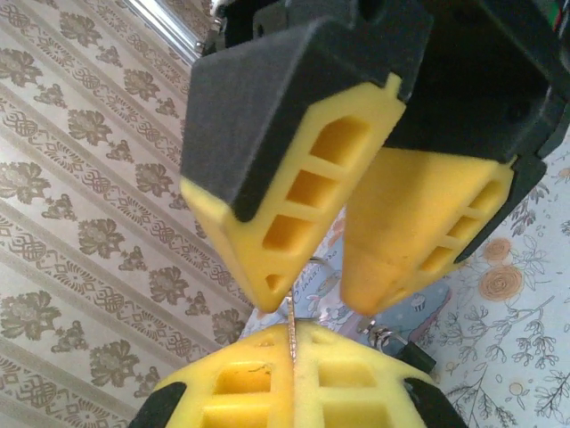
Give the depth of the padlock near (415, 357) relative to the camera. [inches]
12.1 in
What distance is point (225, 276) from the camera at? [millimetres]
671 mm
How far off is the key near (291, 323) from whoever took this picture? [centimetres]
8.8 cm
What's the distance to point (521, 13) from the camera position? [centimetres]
6.8 cm
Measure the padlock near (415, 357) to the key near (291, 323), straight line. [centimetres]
26.7 cm
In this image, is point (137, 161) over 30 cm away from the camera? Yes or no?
yes
